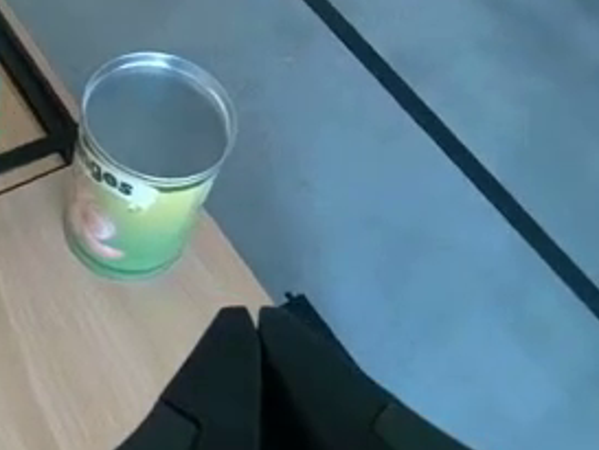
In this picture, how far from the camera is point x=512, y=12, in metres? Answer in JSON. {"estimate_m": 2.35}
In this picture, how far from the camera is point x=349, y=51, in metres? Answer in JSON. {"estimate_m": 2.01}
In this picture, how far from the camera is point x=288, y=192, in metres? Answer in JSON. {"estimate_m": 1.68}
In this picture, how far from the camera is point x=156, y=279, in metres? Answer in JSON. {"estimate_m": 0.37}
